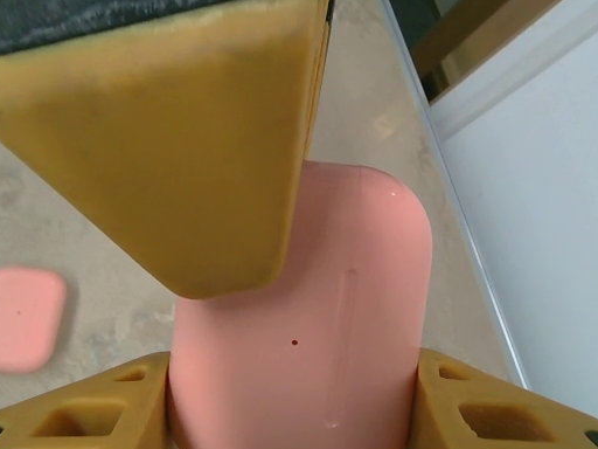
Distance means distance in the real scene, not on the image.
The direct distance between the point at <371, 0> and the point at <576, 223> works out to 41 centimeters.
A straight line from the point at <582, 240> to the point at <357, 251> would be 55 centimeters long.
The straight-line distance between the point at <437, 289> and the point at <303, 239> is 43 centimeters.
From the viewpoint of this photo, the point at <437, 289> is 48 centimeters away.
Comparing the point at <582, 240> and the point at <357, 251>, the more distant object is the point at <582, 240>.
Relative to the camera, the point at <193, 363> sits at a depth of 8 centimeters.
